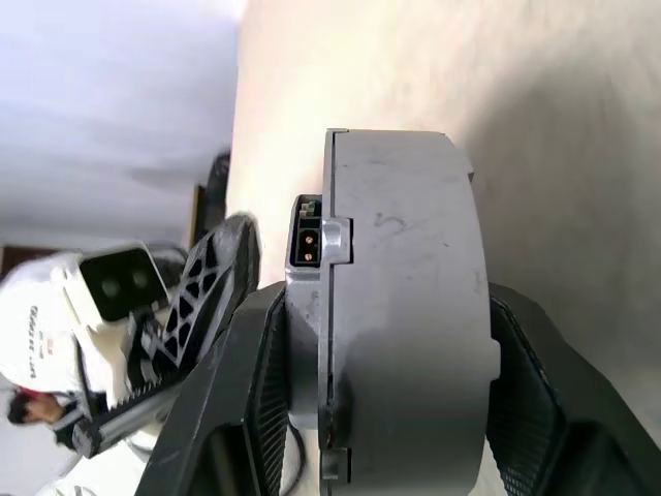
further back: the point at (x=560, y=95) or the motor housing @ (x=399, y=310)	the point at (x=560, y=95)
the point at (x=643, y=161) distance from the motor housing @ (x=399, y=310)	7.1cm
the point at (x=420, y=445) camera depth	6.8cm
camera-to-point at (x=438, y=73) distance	17.4cm
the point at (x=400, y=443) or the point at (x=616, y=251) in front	the point at (x=400, y=443)
